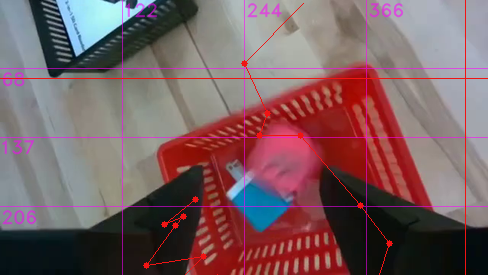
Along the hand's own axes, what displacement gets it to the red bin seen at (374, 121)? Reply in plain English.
Looks like 7.1 centimeters to the right, 1.0 centimeters up and 5.0 centimeters forward.
